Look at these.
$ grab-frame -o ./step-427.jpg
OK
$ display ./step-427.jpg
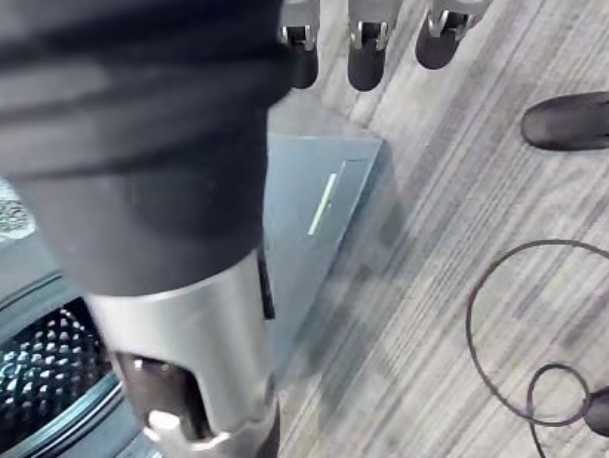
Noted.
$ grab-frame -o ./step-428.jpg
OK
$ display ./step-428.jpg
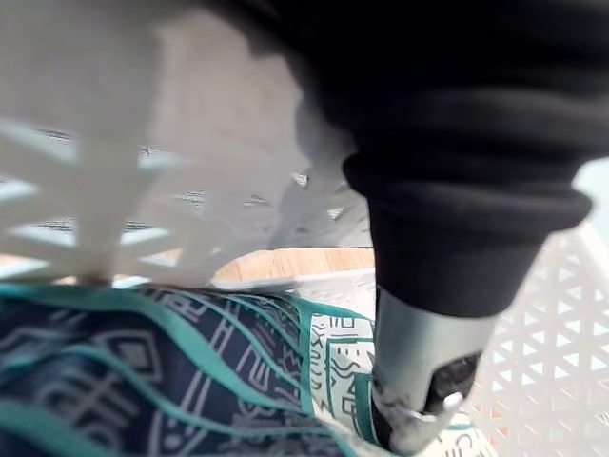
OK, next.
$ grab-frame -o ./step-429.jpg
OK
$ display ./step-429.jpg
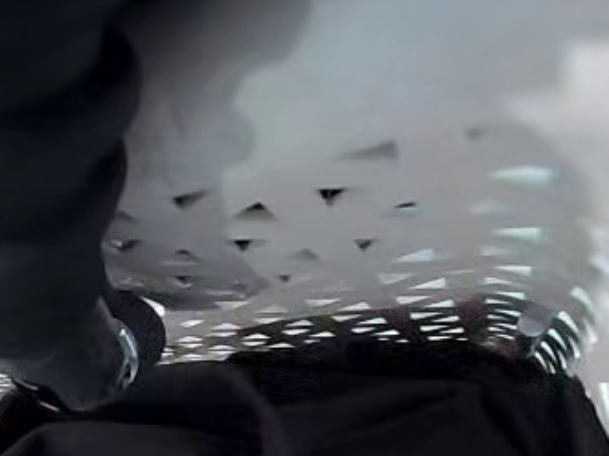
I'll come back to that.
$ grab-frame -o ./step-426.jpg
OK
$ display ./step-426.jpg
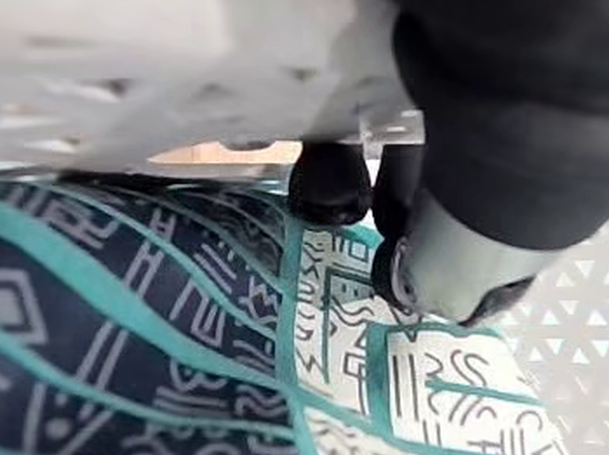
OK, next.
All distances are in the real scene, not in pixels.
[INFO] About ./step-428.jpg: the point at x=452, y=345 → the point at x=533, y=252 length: 1 inch.
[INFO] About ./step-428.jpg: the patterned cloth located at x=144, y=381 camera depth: 2 inches.
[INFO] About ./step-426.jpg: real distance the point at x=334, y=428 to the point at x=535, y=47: 3 inches.
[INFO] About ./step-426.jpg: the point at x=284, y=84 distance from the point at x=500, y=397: 3 inches.
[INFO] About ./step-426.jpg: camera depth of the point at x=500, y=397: 5 inches.
